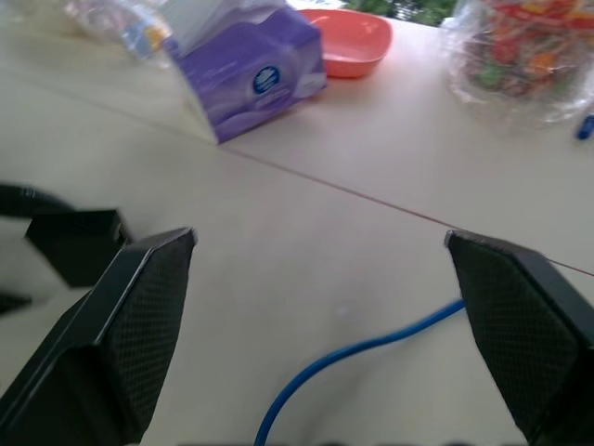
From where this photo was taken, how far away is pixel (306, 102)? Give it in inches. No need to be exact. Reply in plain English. The z-distance from the camera to pixel (306, 102) is 15 inches.
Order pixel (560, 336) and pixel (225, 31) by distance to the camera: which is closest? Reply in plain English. Looking at pixel (560, 336) and pixel (225, 31), the camera sits closer to pixel (560, 336).
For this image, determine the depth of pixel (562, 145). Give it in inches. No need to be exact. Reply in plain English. Seen from the camera, pixel (562, 145) lies at a depth of 13 inches.
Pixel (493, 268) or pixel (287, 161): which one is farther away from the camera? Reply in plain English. Of pixel (493, 268) and pixel (287, 161), the camera is farther from pixel (287, 161).
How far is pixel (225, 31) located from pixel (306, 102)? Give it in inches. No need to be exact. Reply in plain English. A string stretched from pixel (225, 31) to pixel (306, 102) would measure 5 inches.
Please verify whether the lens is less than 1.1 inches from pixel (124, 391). No.
